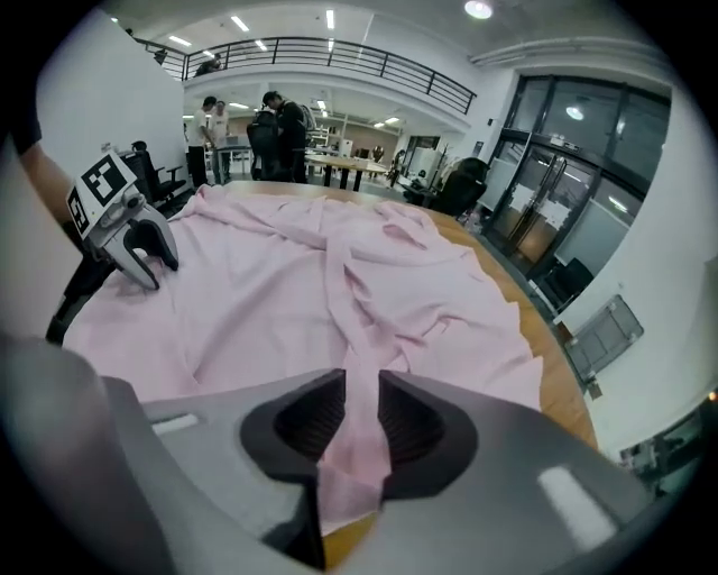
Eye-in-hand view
Is distance camera to the spot at (x=465, y=175) smaller than 70 centimeters?
no
Is distance camera to the spot at (x=343, y=248) smaller than 18 centimeters?
no
Is distance camera to the spot at (x=414, y=335) smaller than 40 centimeters?
yes
